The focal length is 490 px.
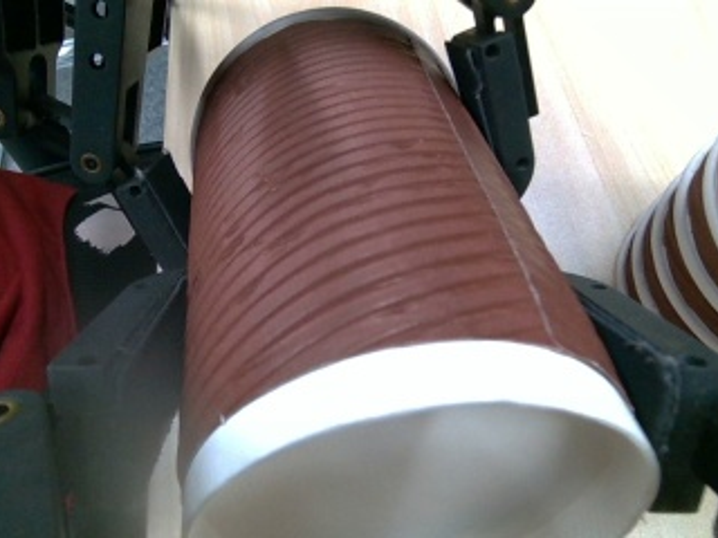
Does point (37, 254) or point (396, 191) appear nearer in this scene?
point (396, 191)

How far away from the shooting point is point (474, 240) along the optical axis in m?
0.065

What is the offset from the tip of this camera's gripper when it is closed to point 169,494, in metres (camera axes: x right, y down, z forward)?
(-0.070, 0.078, 0.063)

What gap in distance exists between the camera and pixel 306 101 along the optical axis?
8.5 cm

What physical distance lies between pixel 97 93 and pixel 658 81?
0.230 meters

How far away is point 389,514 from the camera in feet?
0.201

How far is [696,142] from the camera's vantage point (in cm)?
21.1

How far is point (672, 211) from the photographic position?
15.9 centimetres

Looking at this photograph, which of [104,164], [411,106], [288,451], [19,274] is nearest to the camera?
[288,451]

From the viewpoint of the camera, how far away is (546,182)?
20.8 centimetres

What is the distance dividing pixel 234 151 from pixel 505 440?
0.210 feet

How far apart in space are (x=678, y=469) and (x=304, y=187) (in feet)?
0.213

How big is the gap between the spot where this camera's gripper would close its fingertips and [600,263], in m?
0.121

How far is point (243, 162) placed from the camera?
0.270 ft

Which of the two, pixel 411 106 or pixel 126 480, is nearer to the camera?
pixel 126 480

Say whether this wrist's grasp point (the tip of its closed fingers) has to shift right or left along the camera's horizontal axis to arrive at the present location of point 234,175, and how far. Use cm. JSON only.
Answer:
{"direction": "left", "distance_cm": 2.1}

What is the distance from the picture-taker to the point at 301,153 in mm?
76

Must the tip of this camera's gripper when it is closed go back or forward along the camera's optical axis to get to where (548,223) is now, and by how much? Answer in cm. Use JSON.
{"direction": "forward", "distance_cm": 8.8}

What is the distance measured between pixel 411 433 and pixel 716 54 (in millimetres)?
259

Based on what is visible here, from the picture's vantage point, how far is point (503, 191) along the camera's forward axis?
0.261 ft

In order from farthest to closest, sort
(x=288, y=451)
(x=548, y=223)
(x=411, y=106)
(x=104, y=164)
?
(x=548, y=223), (x=104, y=164), (x=411, y=106), (x=288, y=451)

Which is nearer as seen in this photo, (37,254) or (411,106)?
(411,106)

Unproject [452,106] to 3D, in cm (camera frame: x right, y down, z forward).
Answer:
(1.9, -3.3, 10.0)

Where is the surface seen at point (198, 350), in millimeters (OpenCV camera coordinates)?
(-23, 12, 68)

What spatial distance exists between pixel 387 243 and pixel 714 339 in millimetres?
131

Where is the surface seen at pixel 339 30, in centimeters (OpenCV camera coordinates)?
(-0.4, -4.9, 10.0)

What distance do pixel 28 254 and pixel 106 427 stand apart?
0.848 ft
